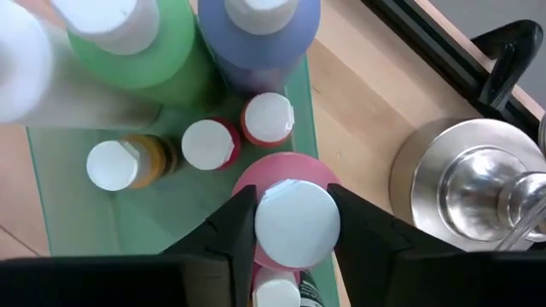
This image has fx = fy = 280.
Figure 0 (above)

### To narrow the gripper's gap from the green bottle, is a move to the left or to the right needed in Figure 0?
Left

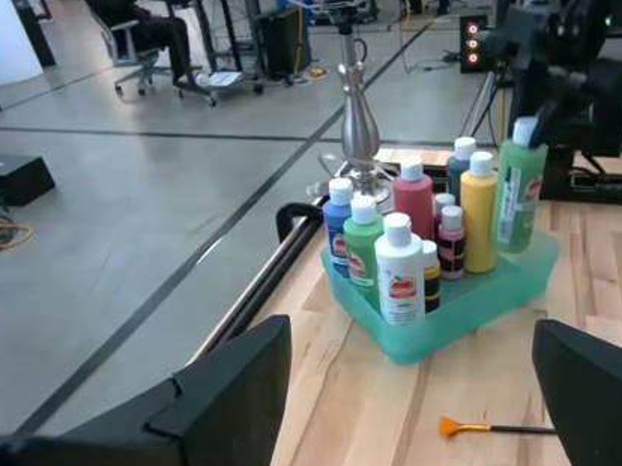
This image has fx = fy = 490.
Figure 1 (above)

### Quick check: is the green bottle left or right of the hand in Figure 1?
Right

